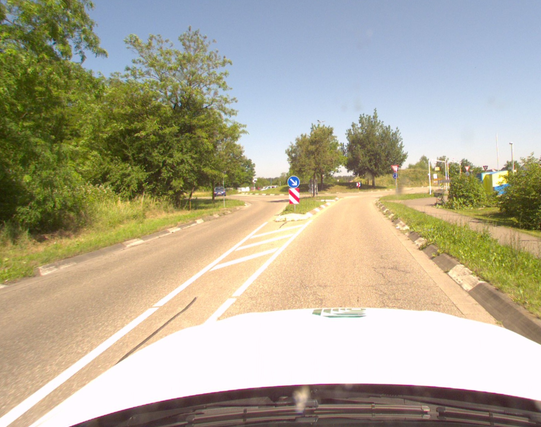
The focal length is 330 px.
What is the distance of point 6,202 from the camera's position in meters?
13.8

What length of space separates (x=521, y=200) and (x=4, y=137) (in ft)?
57.2

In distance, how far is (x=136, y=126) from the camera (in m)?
20.9

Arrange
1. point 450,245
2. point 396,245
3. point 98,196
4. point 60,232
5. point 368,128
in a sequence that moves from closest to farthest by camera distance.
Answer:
1. point 450,245
2. point 396,245
3. point 60,232
4. point 98,196
5. point 368,128

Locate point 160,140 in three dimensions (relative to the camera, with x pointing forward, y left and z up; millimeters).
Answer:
(22260, 6648, 4640)

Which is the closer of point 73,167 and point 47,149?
point 47,149

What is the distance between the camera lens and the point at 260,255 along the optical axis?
7.45 meters

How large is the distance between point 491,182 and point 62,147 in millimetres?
24681

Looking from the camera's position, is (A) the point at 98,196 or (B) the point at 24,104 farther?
(A) the point at 98,196

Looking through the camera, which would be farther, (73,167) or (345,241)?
(73,167)

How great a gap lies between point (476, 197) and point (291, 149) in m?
16.8

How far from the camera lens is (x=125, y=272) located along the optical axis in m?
7.06

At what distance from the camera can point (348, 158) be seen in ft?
147

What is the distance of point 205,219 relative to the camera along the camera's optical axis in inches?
698

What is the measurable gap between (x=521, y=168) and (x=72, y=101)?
16.3 meters

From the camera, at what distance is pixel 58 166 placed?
37.0 ft

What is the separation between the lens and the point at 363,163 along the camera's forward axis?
43236 millimetres

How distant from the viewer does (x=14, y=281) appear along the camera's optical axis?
7.44m

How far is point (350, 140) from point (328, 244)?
41.2 meters

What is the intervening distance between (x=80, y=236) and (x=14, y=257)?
339 centimetres

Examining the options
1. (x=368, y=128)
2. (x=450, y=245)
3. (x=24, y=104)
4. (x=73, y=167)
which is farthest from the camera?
(x=368, y=128)

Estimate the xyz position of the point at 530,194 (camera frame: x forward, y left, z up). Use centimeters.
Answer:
(1031, -936, 62)

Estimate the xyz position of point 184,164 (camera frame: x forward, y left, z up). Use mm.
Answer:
(22138, 5186, 3122)
